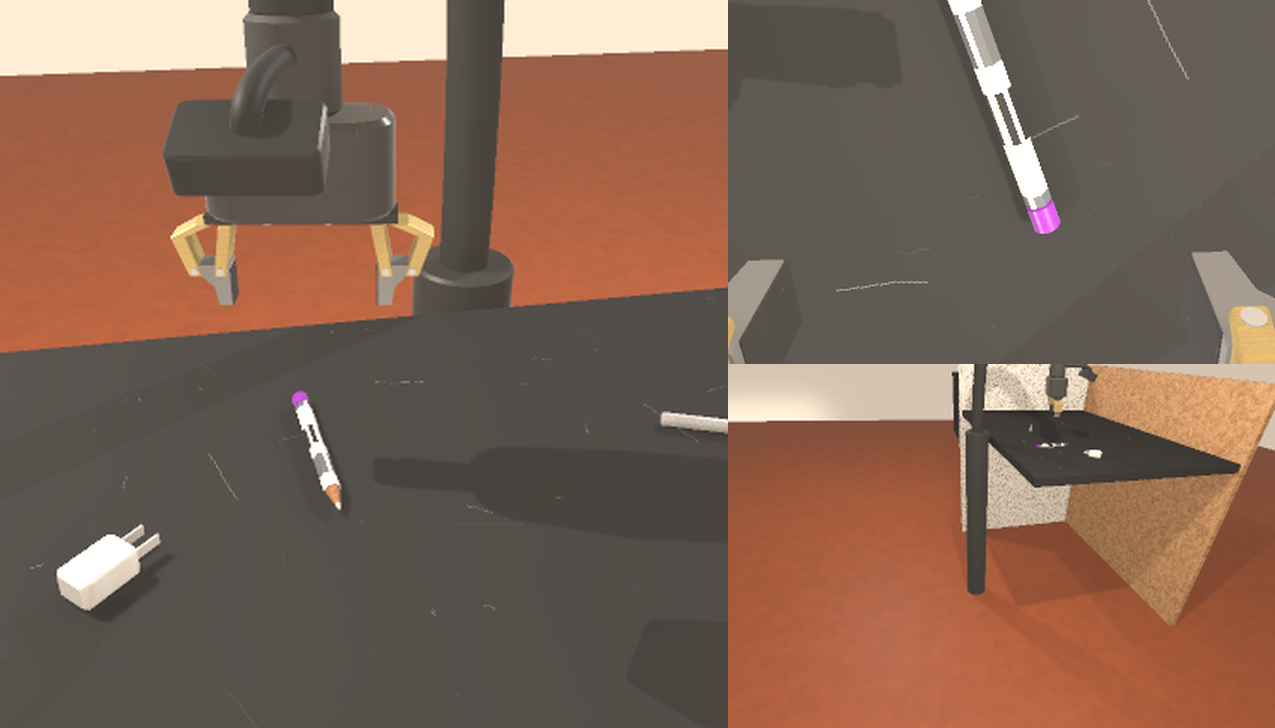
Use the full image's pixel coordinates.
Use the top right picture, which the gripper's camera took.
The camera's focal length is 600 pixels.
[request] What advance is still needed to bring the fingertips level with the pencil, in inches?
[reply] Roughly 3.9 in.
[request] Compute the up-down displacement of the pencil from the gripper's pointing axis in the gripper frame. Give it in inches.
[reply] 0.3 in up.
